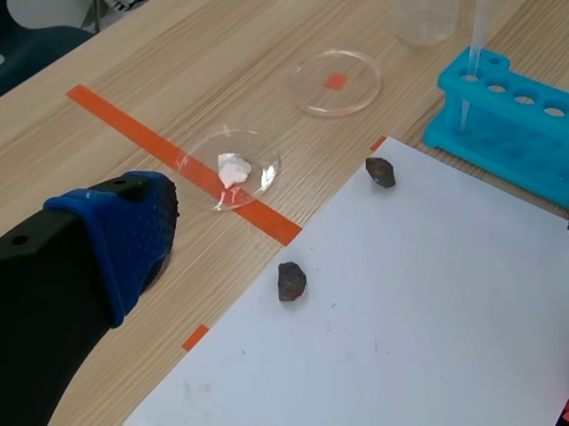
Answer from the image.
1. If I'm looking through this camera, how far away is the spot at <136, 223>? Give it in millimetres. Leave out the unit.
104
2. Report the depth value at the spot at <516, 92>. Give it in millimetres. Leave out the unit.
332
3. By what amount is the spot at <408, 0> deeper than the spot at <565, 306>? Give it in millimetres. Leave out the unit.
143
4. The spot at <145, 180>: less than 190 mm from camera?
Yes
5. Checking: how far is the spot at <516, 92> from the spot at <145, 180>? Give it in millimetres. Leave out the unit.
308
